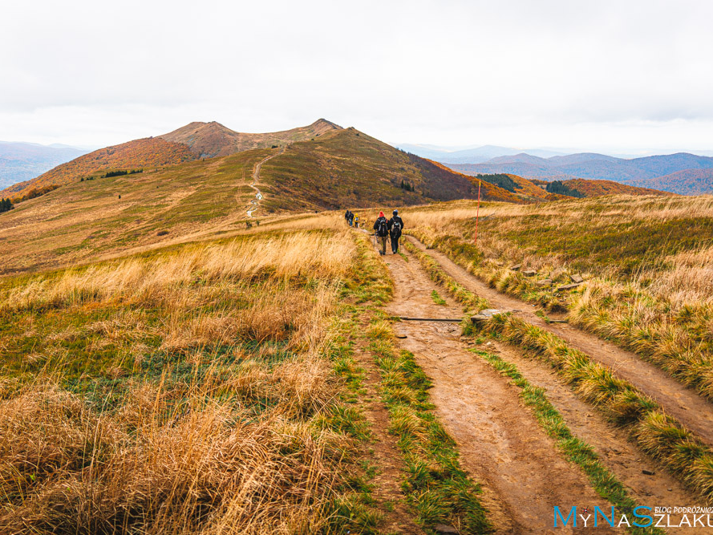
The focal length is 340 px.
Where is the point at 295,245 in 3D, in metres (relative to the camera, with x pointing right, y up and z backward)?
(-2.67, 0.97, -14.46)

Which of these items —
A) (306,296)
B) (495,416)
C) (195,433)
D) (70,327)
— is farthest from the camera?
(306,296)

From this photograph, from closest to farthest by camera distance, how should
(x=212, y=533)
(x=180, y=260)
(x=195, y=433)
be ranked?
(x=212, y=533), (x=195, y=433), (x=180, y=260)

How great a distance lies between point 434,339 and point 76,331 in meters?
7.54

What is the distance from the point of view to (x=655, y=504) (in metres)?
3.50

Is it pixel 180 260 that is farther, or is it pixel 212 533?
pixel 180 260

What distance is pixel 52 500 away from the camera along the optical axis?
105 inches

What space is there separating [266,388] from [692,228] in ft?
56.9

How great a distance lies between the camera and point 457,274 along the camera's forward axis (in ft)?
45.6

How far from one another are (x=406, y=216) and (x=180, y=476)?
36127 millimetres

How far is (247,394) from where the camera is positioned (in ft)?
15.3

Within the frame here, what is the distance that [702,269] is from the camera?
8.71 m

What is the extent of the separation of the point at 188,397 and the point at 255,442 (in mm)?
1615

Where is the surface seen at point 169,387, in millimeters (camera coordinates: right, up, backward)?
(-2711, -1741, -4735)

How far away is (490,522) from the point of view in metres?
3.27

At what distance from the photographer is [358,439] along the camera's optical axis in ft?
13.8

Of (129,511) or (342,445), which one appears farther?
(342,445)

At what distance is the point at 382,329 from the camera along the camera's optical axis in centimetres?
752

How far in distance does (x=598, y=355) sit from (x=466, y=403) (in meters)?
2.91

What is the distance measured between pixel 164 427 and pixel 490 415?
14.5 ft

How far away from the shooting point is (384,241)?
18.8 meters

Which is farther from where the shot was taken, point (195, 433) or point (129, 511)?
point (195, 433)

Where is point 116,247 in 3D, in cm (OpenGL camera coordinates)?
(-3557, 296, -4809)
